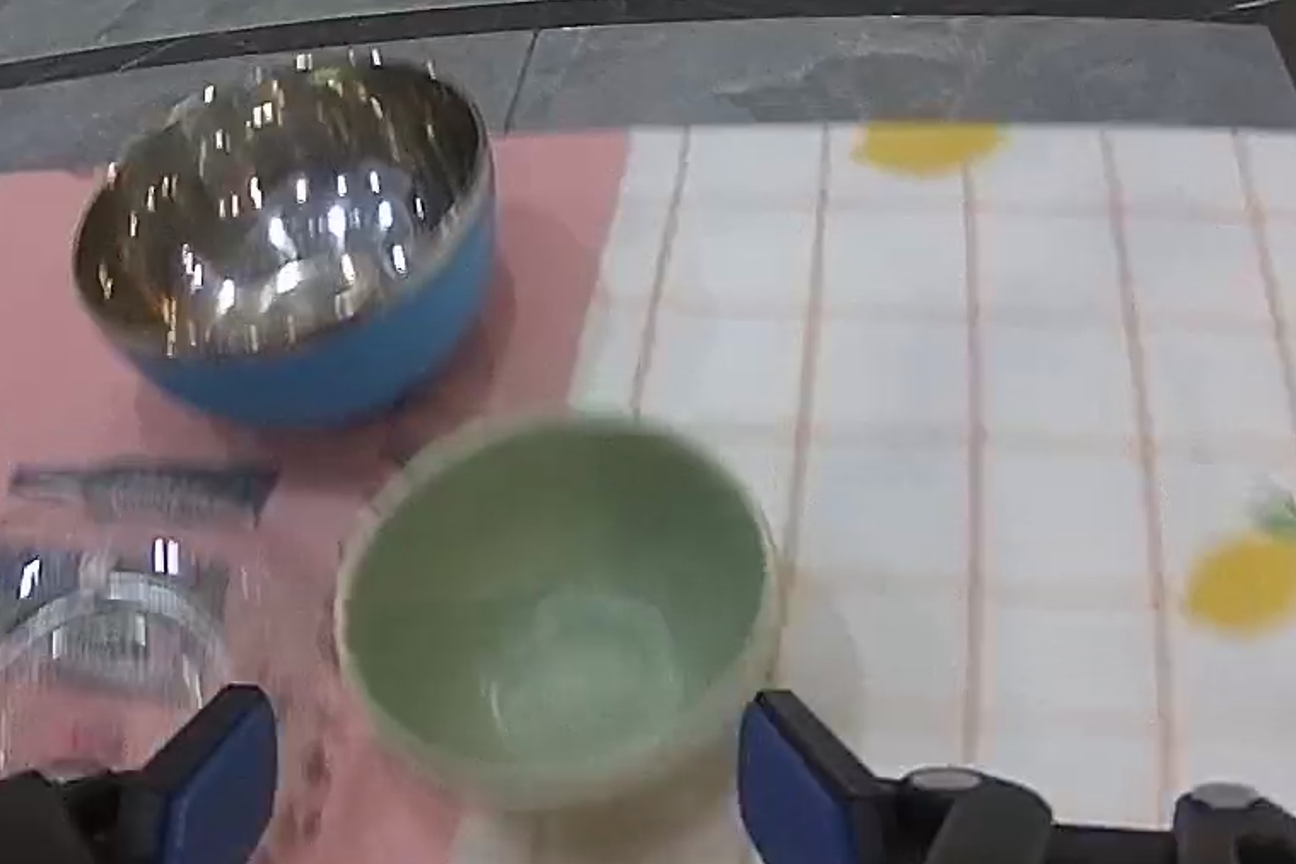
**Question:** On the screen, which way vertically is the green bowl at x=554, y=629 from the steel bowl at x=289, y=251? Up or down? Answer in JSON.
**Answer:** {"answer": "down"}

**Question:** if the fingers only open to 50 millimeters, is the green bowl at x=554, y=629 narrow enough for them? Answer in JSON.
**Answer:** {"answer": false}

**Question:** I need the steel bowl at x=289, y=251 at the green bowl at x=554, y=629. Do I move it left or right in the picture? Answer in JSON.
**Answer:** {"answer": "right"}

